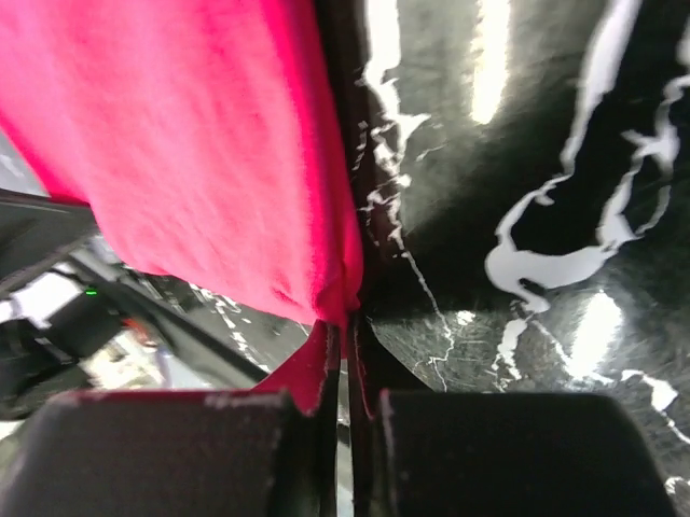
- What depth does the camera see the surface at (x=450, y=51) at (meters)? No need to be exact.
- ~0.07 meters
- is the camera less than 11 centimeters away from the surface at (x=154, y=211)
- No
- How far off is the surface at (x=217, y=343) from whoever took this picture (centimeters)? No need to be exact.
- ~32 centimeters
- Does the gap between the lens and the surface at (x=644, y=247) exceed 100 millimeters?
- No
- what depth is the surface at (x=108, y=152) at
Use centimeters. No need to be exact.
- ~16 centimeters
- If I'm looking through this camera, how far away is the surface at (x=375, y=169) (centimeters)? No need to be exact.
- ~10 centimeters
